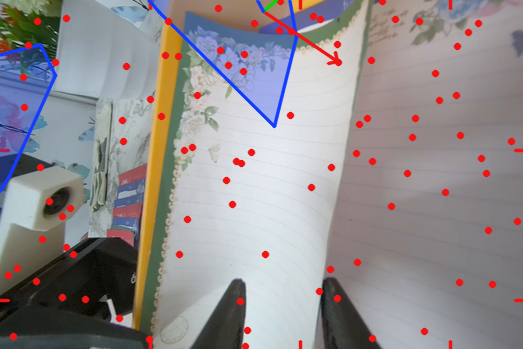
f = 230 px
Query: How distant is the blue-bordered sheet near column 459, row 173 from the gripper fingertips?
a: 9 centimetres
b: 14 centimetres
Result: a
